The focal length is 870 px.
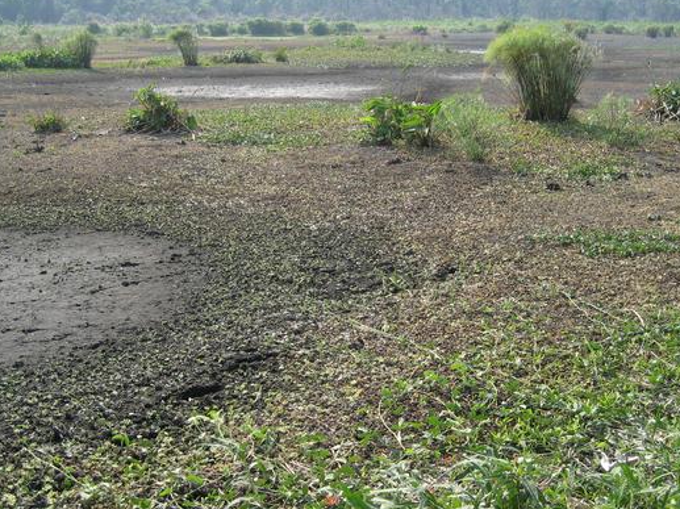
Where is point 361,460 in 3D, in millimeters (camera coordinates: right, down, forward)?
(86, 843, 3553)

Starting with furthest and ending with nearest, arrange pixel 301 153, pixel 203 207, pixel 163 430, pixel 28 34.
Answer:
pixel 28 34 → pixel 301 153 → pixel 203 207 → pixel 163 430

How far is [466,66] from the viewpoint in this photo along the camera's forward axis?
2570 centimetres

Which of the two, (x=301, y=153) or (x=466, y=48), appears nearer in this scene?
(x=301, y=153)

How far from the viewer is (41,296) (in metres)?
5.65

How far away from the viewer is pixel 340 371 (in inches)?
175

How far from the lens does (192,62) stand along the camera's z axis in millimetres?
26253

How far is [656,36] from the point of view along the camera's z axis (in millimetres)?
52625

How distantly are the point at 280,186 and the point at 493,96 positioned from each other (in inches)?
352

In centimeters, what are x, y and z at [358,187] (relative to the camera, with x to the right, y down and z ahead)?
(18, -66, 855)

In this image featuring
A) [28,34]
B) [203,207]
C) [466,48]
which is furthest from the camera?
[28,34]

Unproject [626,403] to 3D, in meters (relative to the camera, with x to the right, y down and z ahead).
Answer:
(1.27, 0.66, 3.87)

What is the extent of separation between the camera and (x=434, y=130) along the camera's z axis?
10.5m

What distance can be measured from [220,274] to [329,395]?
203cm

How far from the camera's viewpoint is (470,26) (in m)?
71.3

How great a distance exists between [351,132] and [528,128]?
234 centimetres

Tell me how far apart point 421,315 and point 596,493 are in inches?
91.5

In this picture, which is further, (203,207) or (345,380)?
(203,207)

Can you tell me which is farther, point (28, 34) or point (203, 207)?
point (28, 34)

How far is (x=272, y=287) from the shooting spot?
5692 millimetres

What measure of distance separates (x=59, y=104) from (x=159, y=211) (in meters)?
9.12

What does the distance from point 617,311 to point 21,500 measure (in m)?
3.35

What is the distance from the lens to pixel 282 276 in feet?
19.3
